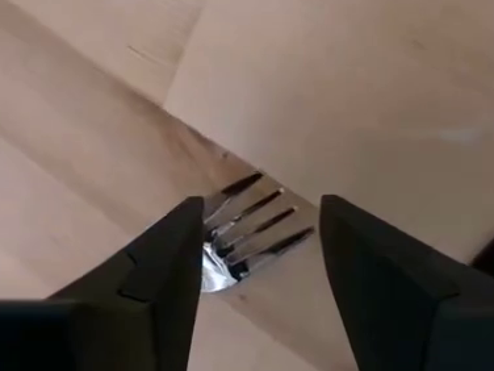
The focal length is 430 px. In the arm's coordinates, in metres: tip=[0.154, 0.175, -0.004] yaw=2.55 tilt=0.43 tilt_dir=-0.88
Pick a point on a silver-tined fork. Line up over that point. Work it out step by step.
Silver-tined fork: at (231, 262)
Going straight down, the gripper lands at: (278, 197)
Error right in the picture ≈ -0.014 m
Error up in the picture ≈ -0.023 m
Picture right, in the arm's axes = (cos(yaw), sin(yaw)) = (cos(2.55), sin(2.55)) = (-0.830, 0.558)
Picture up, in the arm's axes = (-sin(yaw), cos(yaw)) = (-0.558, -0.830)
Move = error right × picture right + error up × picture up = -0.014 × (-0.830, 0.558) + (-0.023) × (-0.558, -0.830) = (0.024, 0.011) m
New position = tip + move = (0.154, 0.175) + (0.024, 0.011) = (0.178, 0.186) m
Distance to move = √(0.024² + 0.011²) = 0.026 m
Lined up before moving (within 0.02 m)? 0.026 ≥ 0.02, so no
